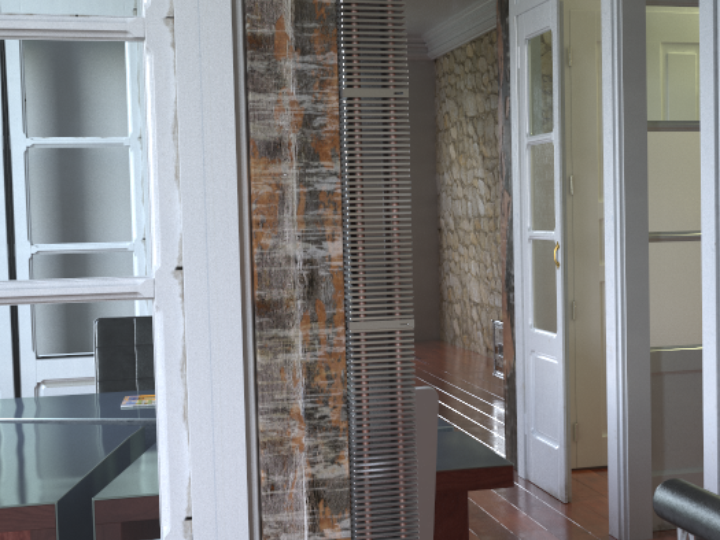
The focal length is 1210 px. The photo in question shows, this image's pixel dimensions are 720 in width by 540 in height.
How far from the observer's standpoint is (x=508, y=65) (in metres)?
5.83

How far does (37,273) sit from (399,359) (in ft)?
2.02

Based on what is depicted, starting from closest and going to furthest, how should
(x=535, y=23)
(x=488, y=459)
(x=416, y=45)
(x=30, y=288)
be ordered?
(x=30, y=288), (x=488, y=459), (x=535, y=23), (x=416, y=45)

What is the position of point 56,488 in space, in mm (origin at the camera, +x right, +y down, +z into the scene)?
(-501, 364, 2069)

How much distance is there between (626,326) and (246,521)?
2.72 m

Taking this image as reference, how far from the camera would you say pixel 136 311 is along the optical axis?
2.08 metres

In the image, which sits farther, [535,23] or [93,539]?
[535,23]

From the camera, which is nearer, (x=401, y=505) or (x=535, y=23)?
(x=401, y=505)

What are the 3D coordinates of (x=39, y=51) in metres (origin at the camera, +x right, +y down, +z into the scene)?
(-0.52, -0.36, 2.04)

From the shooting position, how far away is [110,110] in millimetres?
2062

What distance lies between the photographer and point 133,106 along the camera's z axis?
2.07m

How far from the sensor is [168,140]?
6.78ft

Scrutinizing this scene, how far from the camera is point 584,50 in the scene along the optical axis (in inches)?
227

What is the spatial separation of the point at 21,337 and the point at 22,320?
3 centimetres

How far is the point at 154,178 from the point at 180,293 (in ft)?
0.65

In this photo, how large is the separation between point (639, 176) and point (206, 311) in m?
2.81

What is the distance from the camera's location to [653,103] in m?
4.64

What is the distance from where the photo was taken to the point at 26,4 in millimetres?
2032

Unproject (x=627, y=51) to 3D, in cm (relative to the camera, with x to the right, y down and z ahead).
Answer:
(100, -82, 450)

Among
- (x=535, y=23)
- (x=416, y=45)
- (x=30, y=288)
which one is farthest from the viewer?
(x=416, y=45)

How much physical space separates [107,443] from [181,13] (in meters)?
0.73

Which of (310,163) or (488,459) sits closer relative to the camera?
(310,163)

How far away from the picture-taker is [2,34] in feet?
6.63
